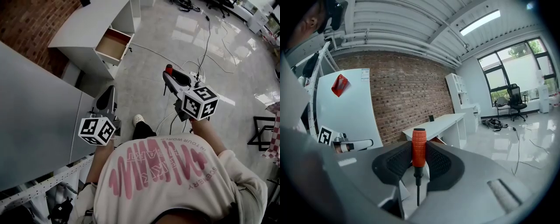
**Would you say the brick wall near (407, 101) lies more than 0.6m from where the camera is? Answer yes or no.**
yes

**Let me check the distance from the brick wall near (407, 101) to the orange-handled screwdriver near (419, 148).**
Best guess: 1.25m.

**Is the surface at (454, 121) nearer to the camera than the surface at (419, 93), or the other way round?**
Going with the surface at (454, 121).

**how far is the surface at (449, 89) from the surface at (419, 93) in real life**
Estimated: 1.30m.

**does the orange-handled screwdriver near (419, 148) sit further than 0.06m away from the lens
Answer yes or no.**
yes

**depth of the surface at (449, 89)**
Around 2.18m.

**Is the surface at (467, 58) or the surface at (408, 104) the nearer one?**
The surface at (408, 104) is the nearer one.

